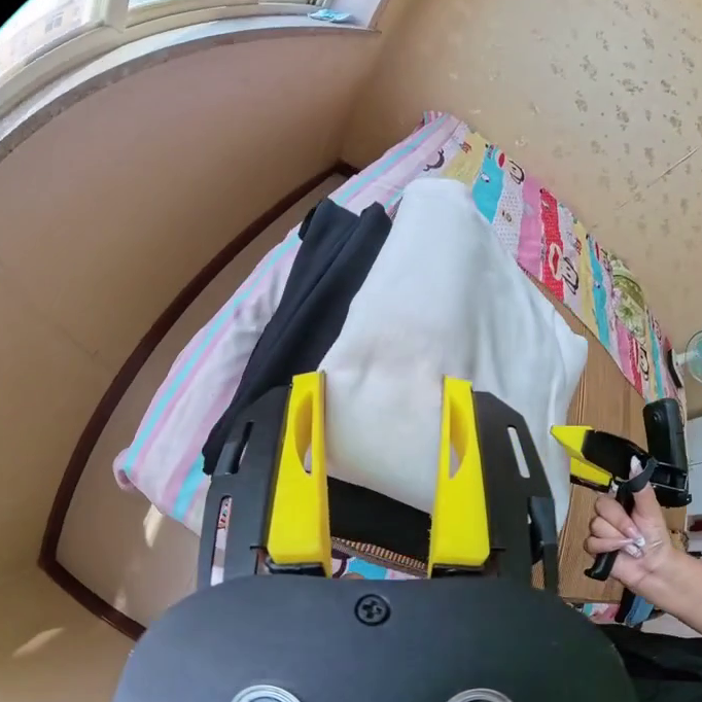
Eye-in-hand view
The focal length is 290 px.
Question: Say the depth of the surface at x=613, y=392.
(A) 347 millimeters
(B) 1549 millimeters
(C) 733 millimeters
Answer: (C) 733 millimeters

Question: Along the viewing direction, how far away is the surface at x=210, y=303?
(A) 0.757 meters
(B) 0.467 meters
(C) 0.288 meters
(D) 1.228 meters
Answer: (D) 1.228 meters

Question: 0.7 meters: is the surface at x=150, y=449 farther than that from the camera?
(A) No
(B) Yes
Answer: (A) No

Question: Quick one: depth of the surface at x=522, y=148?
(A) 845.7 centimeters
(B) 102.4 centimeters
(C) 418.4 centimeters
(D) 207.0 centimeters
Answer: (B) 102.4 centimeters

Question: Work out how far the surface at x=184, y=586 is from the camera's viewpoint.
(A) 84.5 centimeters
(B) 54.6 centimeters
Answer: (A) 84.5 centimeters

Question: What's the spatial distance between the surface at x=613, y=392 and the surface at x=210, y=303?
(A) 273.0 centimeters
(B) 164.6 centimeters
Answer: (B) 164.6 centimeters

